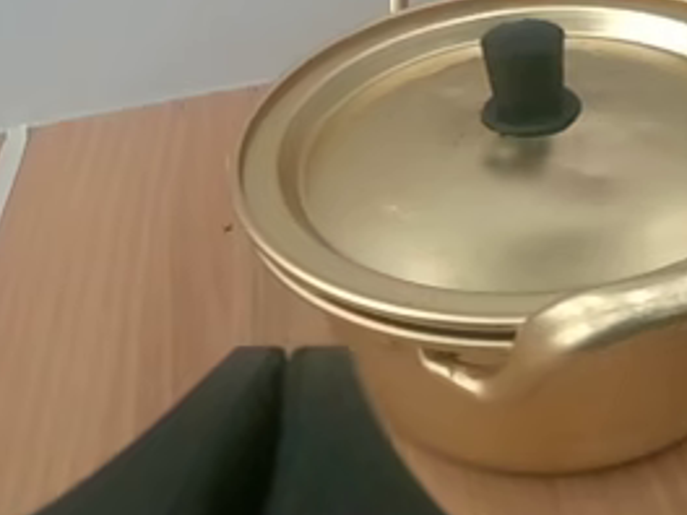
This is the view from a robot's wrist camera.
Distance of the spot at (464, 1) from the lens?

Approx. 34.6 centimeters.

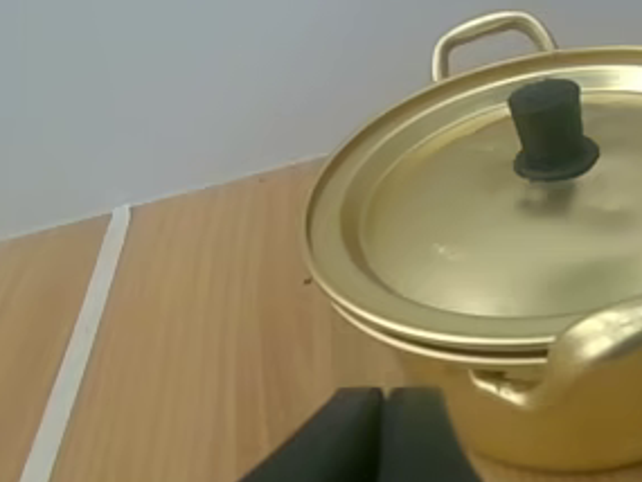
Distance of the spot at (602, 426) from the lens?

Approx. 23.7 centimeters.

